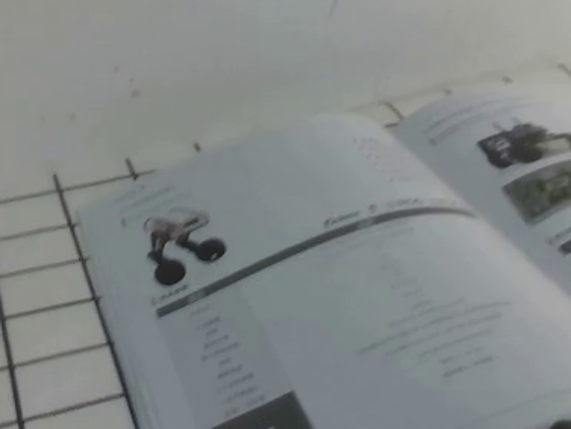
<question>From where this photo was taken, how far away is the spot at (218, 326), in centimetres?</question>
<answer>Approximately 41.8 cm.</answer>
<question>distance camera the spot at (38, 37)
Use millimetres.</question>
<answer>522 mm or so.</answer>
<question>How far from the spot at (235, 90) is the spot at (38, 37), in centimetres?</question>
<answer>Close to 13.3 cm.</answer>
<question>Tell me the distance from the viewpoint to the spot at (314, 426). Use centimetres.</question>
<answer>The camera is 36.0 cm from the spot at (314, 426).</answer>
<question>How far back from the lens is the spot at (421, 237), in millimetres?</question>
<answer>Around 439 mm.</answer>
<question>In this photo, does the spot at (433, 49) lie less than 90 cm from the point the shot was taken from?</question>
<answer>Yes</answer>
